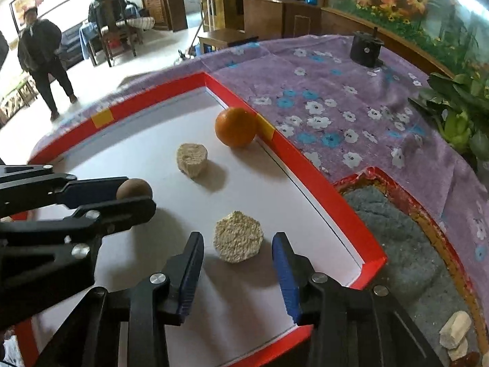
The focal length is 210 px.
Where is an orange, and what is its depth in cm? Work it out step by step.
Pixel: (235, 127)
Edge pixels: (214, 127), (256, 127)
Span in the image = 256 - 214 = 42 px
Real span: about 3.4 cm
Distance from the camera = focal length * real span / span in the image = 210 * 3.4 / 42 = 17.0 cm
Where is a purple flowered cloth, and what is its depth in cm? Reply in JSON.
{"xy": [348, 116], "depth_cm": 21.4}
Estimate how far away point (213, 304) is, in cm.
11.1
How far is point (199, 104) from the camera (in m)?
0.226
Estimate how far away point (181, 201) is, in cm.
15.2
